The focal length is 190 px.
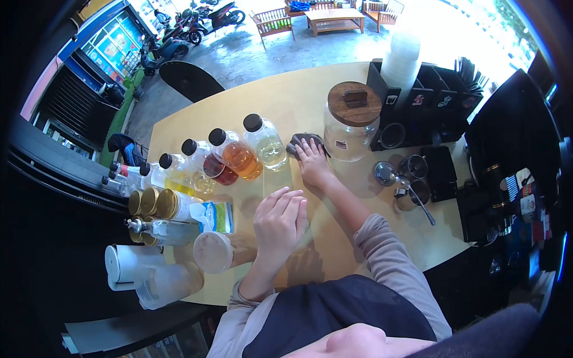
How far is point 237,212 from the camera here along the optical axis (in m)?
0.561

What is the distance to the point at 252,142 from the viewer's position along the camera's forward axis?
49.2cm

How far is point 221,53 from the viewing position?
10.253 feet

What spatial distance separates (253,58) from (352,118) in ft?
10.473

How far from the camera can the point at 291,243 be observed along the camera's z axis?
0.289m

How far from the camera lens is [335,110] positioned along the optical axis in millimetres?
370

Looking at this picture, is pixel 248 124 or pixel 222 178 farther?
pixel 222 178

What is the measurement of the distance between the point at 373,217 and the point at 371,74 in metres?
0.370

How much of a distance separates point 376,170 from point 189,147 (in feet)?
1.719

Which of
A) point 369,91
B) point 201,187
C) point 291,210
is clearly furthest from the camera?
point 201,187

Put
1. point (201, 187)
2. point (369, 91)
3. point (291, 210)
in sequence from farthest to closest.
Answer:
1. point (201, 187)
2. point (369, 91)
3. point (291, 210)

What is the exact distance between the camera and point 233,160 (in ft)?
1.763

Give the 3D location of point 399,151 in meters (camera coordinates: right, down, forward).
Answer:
(0.375, -0.094, 0.530)

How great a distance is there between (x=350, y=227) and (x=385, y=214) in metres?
0.146

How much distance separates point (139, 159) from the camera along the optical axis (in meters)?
1.828

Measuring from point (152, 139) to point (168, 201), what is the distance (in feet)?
1.780

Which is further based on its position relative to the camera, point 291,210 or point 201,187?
point 201,187

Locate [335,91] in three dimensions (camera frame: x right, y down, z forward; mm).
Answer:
(113, -204, 385)

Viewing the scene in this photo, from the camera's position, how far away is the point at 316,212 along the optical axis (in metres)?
0.519

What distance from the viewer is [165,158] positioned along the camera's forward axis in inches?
15.70

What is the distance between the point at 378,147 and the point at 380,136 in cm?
4.8

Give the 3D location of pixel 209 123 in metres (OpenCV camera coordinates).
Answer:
(-0.317, -0.231, 0.695)
